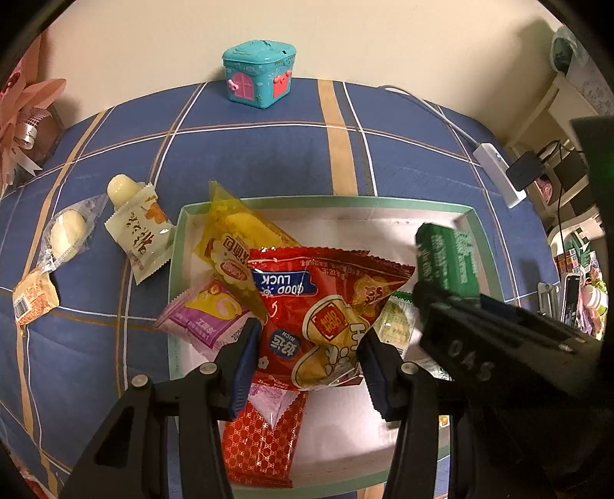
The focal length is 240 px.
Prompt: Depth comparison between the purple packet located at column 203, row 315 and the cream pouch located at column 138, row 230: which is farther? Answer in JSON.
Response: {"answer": "cream pouch"}

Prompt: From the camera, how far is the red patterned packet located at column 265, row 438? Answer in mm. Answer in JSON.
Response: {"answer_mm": 134}

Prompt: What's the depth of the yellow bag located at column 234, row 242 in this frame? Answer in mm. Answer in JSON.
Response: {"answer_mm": 145}

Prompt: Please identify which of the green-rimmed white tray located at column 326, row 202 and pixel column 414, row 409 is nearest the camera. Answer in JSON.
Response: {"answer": "pixel column 414, row 409"}

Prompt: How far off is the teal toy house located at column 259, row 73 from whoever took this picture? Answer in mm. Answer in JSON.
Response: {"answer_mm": 211}

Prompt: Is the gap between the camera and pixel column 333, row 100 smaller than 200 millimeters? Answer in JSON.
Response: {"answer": false}

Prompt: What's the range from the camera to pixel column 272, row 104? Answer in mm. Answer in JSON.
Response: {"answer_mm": 269}

